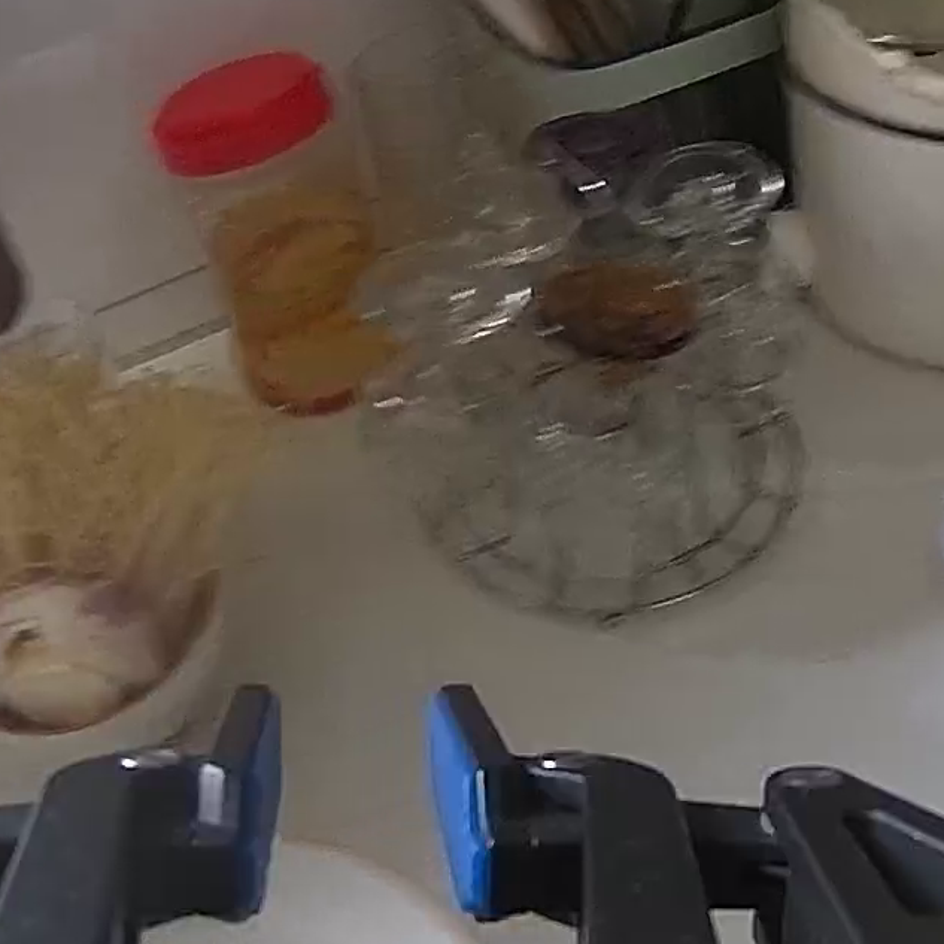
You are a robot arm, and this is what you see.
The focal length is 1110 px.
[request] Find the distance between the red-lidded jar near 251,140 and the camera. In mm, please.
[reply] 498 mm
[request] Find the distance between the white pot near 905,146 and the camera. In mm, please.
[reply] 410 mm
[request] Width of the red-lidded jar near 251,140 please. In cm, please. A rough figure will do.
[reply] 8 cm
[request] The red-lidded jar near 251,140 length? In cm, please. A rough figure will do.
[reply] 18 cm
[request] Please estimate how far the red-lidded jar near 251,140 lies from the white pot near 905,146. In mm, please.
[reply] 293 mm
